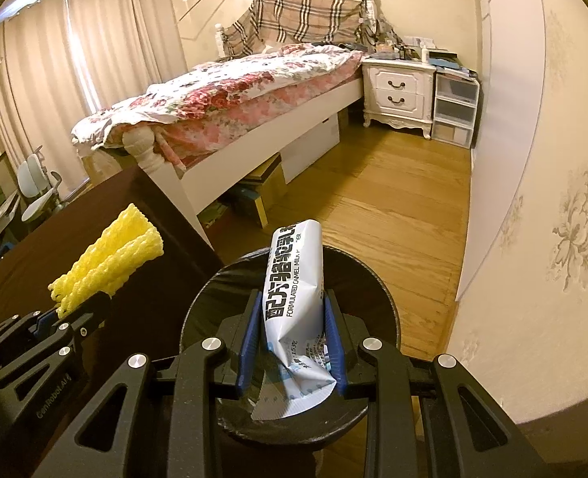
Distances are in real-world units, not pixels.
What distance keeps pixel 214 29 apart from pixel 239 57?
68.9 cm

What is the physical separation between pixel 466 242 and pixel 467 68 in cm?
139.3

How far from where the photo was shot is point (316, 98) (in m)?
1.16

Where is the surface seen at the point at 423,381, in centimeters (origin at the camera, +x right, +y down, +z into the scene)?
(4.1, 4.5, 6.1)

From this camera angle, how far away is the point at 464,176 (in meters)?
1.16

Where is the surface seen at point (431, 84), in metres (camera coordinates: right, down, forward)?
(0.906, -1.020, 1.218)

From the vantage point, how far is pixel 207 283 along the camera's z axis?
33.3cm

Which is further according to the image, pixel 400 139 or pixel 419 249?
pixel 400 139

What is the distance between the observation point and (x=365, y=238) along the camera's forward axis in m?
0.96

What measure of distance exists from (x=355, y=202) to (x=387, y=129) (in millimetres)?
947

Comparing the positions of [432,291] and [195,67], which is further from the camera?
[195,67]

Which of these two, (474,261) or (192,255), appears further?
(474,261)

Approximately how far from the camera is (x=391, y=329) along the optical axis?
24.9 cm

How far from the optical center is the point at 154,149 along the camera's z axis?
1.910 ft

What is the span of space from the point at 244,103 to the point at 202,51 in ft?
9.05

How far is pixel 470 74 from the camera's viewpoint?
1.06 meters

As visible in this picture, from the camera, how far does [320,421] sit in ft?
0.67

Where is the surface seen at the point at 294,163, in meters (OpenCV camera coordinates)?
(0.000, -0.395, 1.251)

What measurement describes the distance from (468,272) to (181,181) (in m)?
0.95

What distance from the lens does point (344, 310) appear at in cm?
34.3

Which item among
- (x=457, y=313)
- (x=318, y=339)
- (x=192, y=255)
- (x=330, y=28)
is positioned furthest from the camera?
(x=330, y=28)

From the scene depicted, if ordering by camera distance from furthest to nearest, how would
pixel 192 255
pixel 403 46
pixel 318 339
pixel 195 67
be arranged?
1. pixel 195 67
2. pixel 403 46
3. pixel 192 255
4. pixel 318 339

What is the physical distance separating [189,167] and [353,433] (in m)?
0.92
